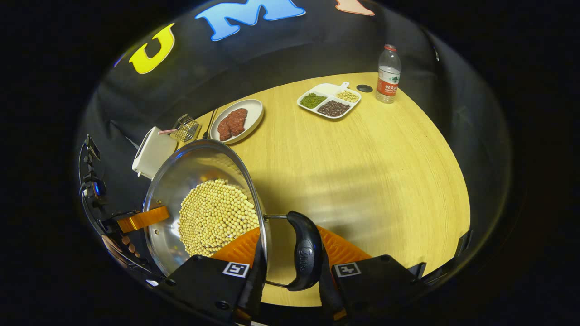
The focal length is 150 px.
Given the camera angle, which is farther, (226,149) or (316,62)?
(316,62)

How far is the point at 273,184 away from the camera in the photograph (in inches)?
12.26

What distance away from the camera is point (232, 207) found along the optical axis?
0.190 meters

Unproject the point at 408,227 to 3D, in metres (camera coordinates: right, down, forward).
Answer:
(0.217, 0.127, 0.182)

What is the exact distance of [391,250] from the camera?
0.172 meters

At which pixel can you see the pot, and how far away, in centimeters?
(181, 180), 20.7 centimeters

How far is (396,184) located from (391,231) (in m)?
0.103

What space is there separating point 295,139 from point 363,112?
0.208 metres

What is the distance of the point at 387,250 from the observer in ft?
0.575

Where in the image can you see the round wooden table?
(384,172)

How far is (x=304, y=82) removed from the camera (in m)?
0.496

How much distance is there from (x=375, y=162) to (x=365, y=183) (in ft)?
0.188

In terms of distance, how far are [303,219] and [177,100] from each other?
2.560 feet

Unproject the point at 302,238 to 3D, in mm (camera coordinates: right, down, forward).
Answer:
(8, 57, 91)

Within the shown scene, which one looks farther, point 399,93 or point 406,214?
point 399,93

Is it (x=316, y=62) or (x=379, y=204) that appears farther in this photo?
(x=316, y=62)

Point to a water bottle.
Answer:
(389, 74)

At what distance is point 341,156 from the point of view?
0.973 feet

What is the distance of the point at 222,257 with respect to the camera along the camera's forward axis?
71 millimetres

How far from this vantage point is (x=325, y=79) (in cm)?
47.9
